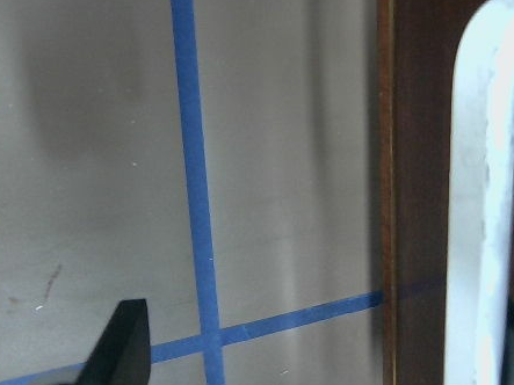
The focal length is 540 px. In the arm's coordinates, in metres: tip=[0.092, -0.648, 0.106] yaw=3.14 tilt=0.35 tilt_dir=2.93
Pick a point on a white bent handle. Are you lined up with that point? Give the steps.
White bent handle: at (504, 29)
Spot straight below the gripper: (215, 194)
Offset right in the picture ≈ 0.029 m
Offset up in the picture ≈ 0.082 m
Picture right, in the arm's axes = (cos(yaw), sin(yaw)) = (cos(3.14), sin(3.14)) = (-1.000, 0.002)
Picture up, in the arm's axes = (-sin(yaw), cos(yaw)) = (-0.002, -1.000)
Move = offset right × picture right + offset up × picture up = 0.029 × (-1.000, 0.002) + 0.082 × (-0.002, -1.000) = (-0.029, -0.082) m
Goal = tip + move = (0.092, -0.648) + (-0.029, -0.082) = (0.063, -0.730) m
Distance to move = √((-0.029)² + (-0.082)²) = 0.087 m
Lined up (within 0.02 m)? 0.087 ≥ 0.02, so no
